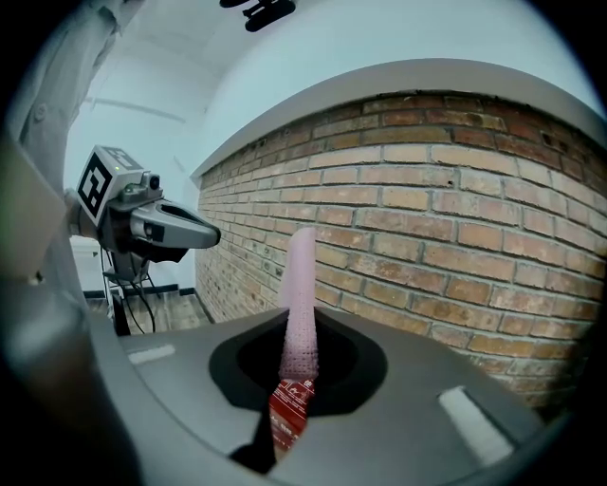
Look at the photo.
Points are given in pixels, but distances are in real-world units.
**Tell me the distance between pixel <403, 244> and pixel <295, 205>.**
352 mm.

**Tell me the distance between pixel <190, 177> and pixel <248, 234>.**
1397 mm.

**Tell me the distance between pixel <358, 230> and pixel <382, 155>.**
209 mm.

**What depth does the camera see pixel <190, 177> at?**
1309 mm.

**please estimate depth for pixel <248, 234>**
676 mm.

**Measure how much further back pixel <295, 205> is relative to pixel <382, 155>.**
177 mm.

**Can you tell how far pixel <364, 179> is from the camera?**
346 mm.

